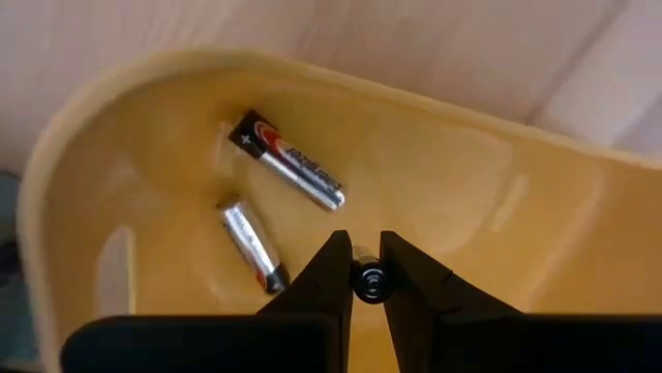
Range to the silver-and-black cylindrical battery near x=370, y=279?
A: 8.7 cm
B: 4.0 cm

A

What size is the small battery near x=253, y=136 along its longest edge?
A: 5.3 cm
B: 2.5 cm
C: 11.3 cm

A

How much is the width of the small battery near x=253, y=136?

1.2 cm.

